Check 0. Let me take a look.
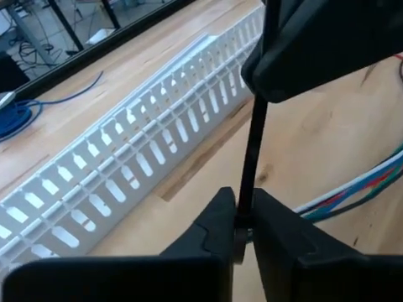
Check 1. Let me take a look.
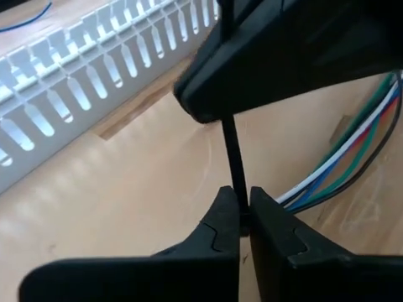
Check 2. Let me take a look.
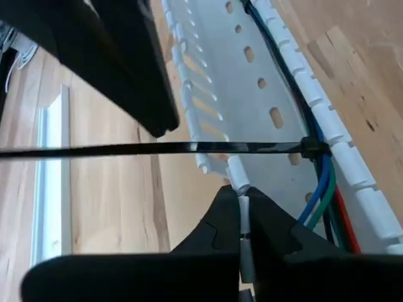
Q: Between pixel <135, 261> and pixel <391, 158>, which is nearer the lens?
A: pixel <135, 261>
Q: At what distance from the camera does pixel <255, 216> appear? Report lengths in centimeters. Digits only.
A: 8.0
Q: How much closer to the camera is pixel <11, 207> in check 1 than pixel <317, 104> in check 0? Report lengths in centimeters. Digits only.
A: 7.6
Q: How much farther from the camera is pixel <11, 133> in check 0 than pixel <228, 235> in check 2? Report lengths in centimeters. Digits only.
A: 31.4
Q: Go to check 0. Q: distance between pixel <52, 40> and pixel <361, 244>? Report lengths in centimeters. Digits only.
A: 328.2
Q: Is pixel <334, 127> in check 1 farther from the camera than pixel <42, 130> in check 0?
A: no
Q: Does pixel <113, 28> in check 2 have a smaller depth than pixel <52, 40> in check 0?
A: yes
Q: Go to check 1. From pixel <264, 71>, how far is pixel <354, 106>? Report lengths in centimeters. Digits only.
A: 11.5
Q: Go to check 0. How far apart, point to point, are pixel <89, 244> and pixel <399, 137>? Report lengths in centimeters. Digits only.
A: 23.5
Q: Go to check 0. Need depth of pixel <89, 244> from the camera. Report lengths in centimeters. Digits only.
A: 19.6
